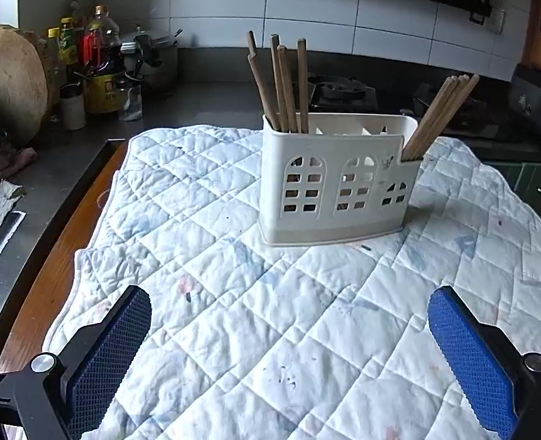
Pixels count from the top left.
Query: Do you think the point at [522, 194] or the point at [231, 44] is closer to the camera?
Result: The point at [522, 194].
Query: Distance of the point at [21, 41] from the lens?
Result: 490 millimetres.
Query: I'd like the distance from the camera to the point at [506, 245].
Result: 422 millimetres.
Query: Please identify which of the point at [200, 323] and the point at [96, 21] is nearest the camera.
Result: The point at [200, 323].
Query: I'd like the distance from the camera to the point at [295, 251].
Result: 407 millimetres.
Query: What distance separates the point at [295, 251] from the point at [522, 194]?
Result: 941 millimetres.
Query: Please determine how far apart the point at [506, 245] and the point at [96, 21] are.
Result: 980 millimetres.
